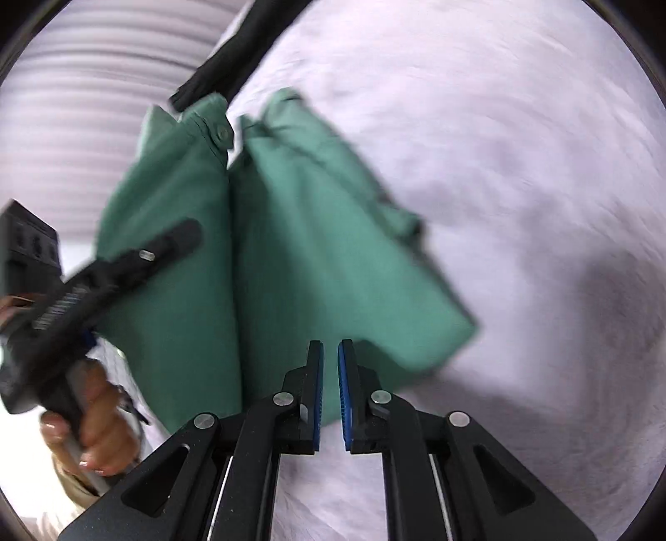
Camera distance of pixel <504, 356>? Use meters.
0.080 meters, roughly.
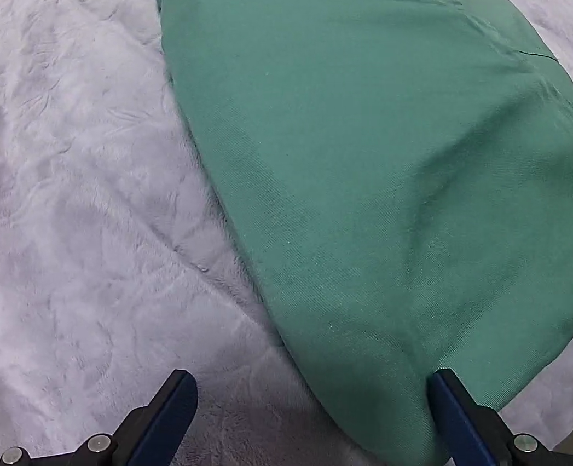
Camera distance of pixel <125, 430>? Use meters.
0.073 meters, roughly.
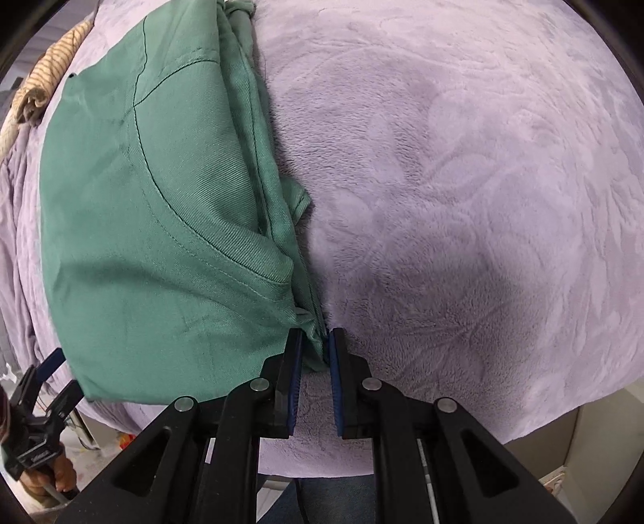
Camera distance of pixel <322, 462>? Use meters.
0.123 meters, roughly.
